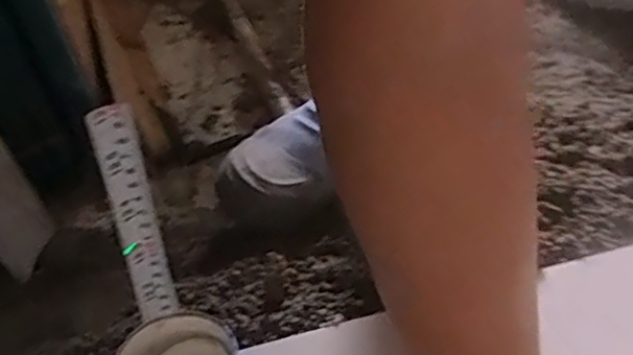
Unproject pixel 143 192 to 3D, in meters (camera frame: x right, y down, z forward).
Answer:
(-0.099, 0.009, 0.375)

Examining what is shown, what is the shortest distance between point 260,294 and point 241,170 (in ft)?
0.44

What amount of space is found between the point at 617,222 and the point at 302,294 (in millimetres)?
277

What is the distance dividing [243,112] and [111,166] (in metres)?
0.49

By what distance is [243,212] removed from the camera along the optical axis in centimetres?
68.3

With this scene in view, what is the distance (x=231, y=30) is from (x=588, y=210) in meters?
0.63

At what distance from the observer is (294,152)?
2.016ft

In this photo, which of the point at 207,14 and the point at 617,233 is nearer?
the point at 617,233

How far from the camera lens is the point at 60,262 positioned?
0.60 metres

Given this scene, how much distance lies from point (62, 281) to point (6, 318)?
5.2 cm

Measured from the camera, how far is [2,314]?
1.822 ft

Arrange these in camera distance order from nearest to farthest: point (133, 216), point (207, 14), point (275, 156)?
point (133, 216), point (275, 156), point (207, 14)

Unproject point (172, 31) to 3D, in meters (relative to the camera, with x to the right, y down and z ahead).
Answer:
(-0.226, -0.230, 1.036)

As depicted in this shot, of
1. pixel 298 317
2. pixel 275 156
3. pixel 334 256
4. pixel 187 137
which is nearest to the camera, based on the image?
pixel 298 317

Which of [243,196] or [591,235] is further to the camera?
[243,196]

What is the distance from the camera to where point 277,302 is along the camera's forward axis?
19.89 inches

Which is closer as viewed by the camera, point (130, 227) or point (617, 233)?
point (130, 227)

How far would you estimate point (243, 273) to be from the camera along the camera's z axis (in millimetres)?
535

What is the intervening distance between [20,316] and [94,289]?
6.3 centimetres

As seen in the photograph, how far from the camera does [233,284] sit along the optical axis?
0.52m

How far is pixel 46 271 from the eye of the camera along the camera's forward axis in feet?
1.93

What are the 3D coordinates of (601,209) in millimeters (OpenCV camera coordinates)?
(249, 28, 575)

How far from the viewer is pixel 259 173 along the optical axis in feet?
1.94
